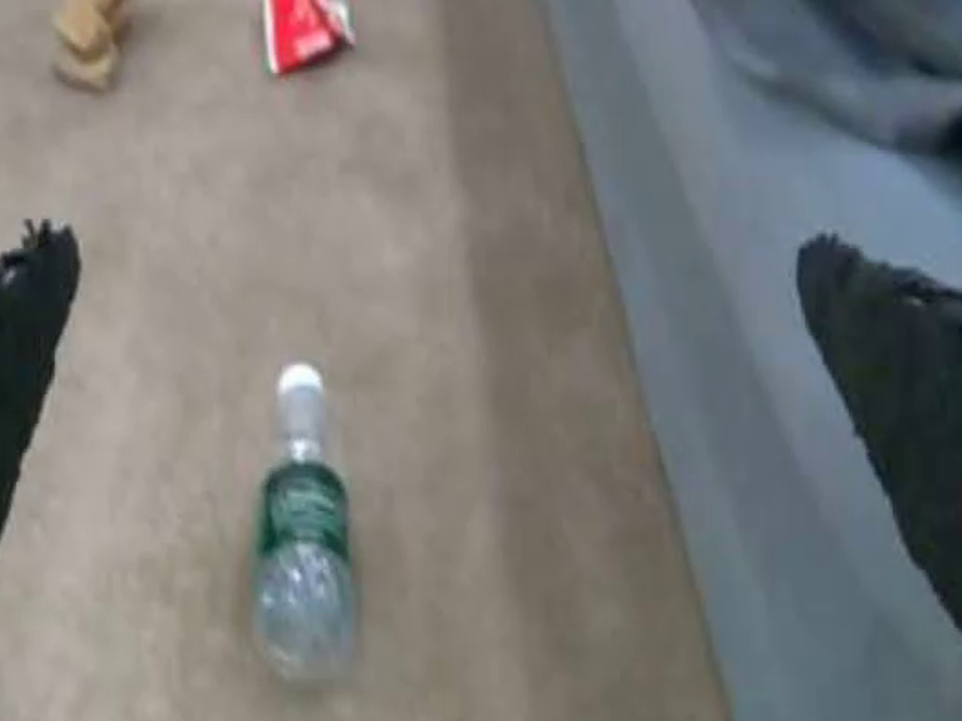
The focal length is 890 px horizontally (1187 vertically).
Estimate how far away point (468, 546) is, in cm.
59.6
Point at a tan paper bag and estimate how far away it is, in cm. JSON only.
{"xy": [99, 2], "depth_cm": 98.1}
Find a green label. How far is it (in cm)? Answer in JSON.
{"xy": [305, 528], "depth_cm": 52.4}
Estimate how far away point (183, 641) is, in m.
0.551
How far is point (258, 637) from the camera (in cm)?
55.2
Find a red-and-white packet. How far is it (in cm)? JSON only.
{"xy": [302, 19], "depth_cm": 104.5}
